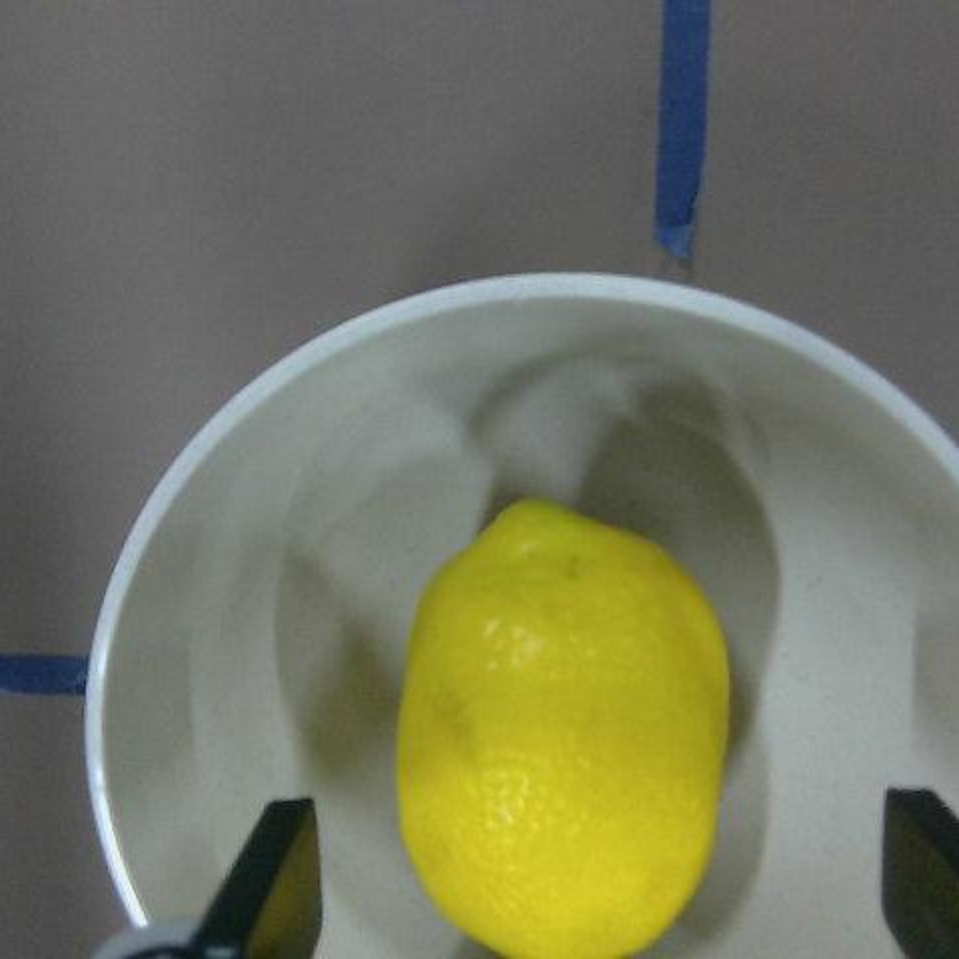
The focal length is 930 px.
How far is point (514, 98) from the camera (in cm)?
19.6
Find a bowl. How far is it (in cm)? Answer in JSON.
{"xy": [862, 564], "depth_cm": 18.7}
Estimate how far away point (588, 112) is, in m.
0.195
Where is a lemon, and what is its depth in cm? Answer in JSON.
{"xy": [568, 688], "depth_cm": 15.4}
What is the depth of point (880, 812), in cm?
18.3
